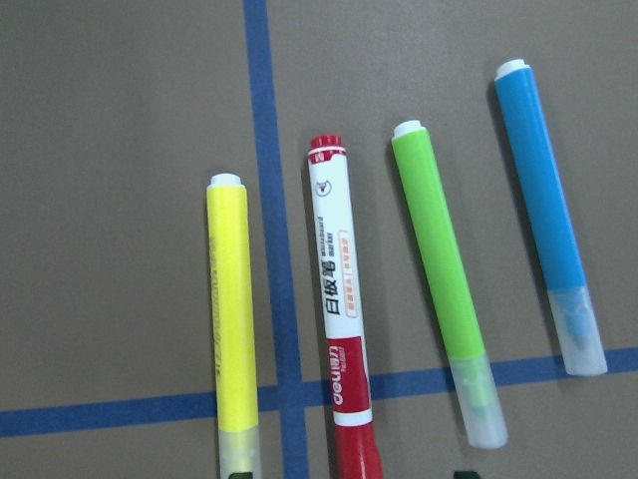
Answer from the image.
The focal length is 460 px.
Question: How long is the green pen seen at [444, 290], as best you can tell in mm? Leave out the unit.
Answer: 134

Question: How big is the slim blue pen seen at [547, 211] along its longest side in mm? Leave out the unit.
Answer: 133

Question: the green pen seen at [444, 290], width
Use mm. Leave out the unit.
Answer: 15

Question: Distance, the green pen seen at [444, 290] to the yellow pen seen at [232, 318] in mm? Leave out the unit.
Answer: 84

